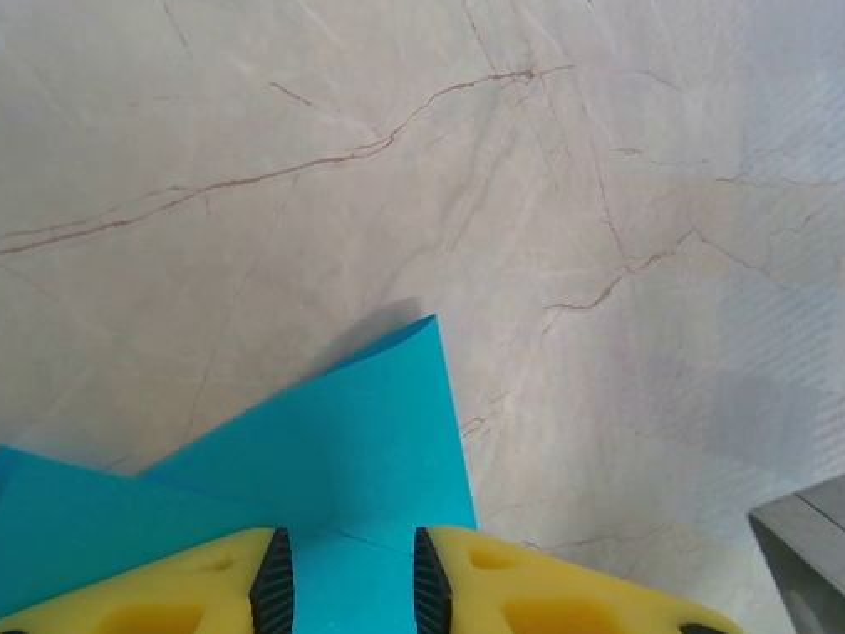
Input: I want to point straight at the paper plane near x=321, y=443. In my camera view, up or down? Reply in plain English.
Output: Up.
